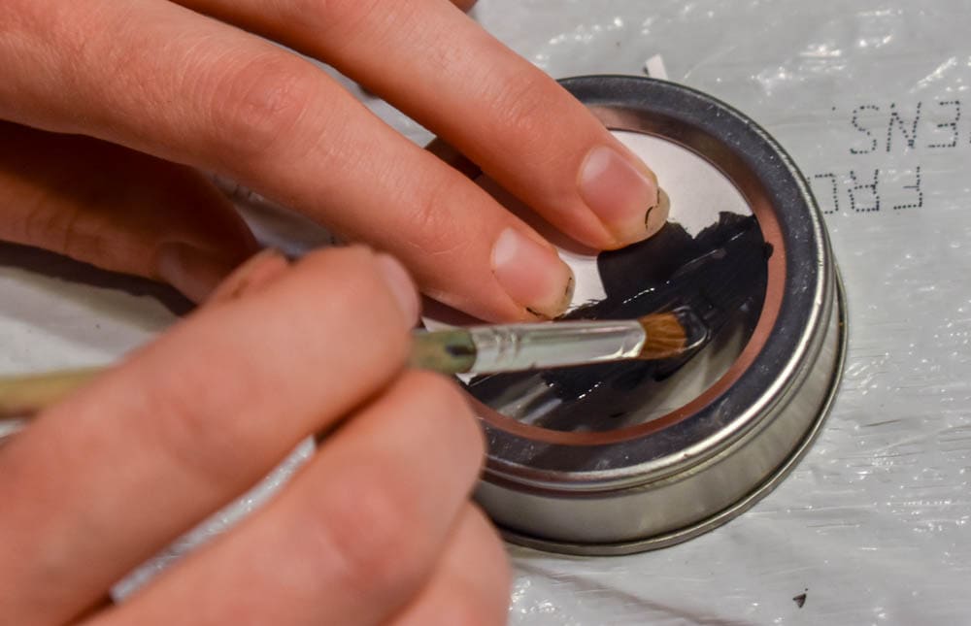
What's the depth of the silver metal ring in this frame? Answer: Roughly 20.0cm
Tell me if the surface at x=94, y=459 is nearer to the camera than 30cm. Answer: Yes
please estimate depth for the surface at x=21, y=334 Answer: Roughly 23.1cm
Estimate how far from the lens the surface at x=7, y=79 is. Answer: Roughly 20.1cm
Please tell me the depth of the surface at x=966, y=525 as seen from the camera. Answer: Roughly 20.5cm
